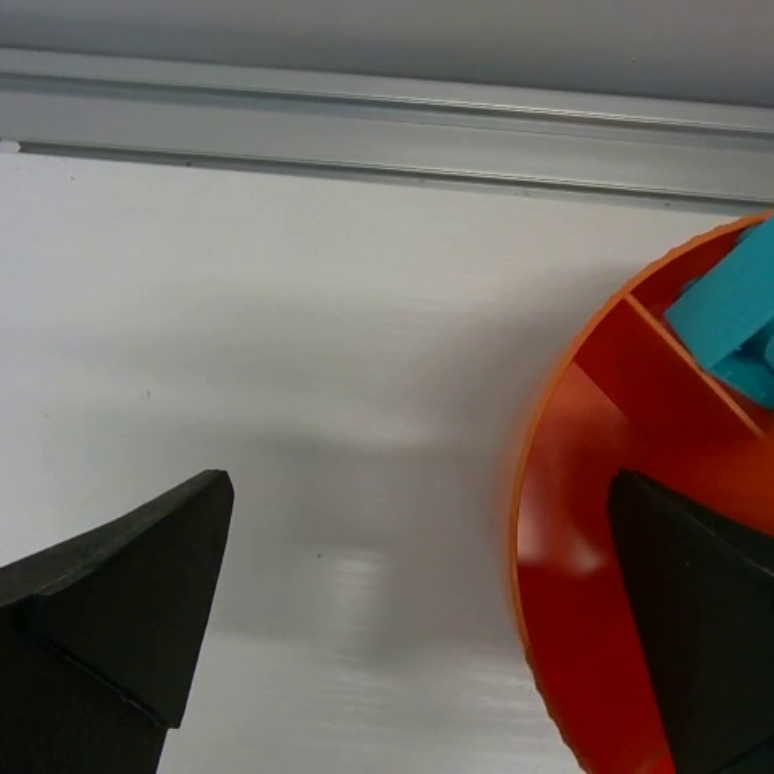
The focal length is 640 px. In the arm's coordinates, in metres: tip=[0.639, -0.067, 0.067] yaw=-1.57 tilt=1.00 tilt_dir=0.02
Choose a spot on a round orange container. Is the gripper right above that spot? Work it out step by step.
Round orange container: at (640, 386)
Going straight down, the gripper lands at: (425, 486)
Error right in the picture ≈ 0.059 m
Error up in the picture ≈ 0.026 m
Picture right, in the arm's axes = (cos(yaw), sin(yaw)) = (cos(-1.57), sin(-1.57)) = (0.001, -1.000)
Picture up, in the arm's axes = (-sin(yaw), cos(yaw)) = (1.000, 0.001)
Move = error right × picture right + error up × picture up = 0.059 × (0.001, -1.000) + 0.026 × (1.000, 0.001) = (0.026, -0.059) m
New position = tip + move = (0.639, -0.067) + (0.026, -0.059) = (0.665, -0.126) m
Length of the move = √(0.026² + (-0.059)²) = 0.064 m
Lined up (within 0.02 m)? 0.064 ≥ 0.02, so no
